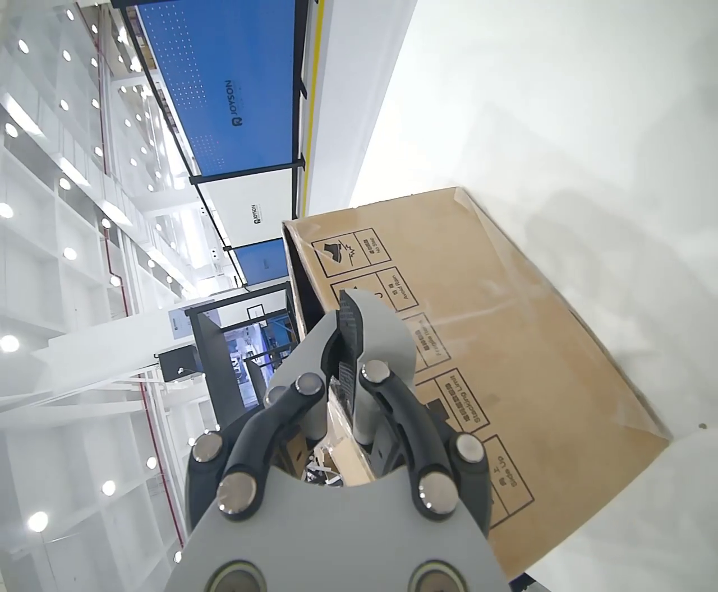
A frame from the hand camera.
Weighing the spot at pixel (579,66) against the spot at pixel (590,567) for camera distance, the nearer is the spot at pixel (579,66).
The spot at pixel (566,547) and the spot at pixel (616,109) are 37.4cm apart.
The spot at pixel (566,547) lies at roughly 24.2cm from the camera.
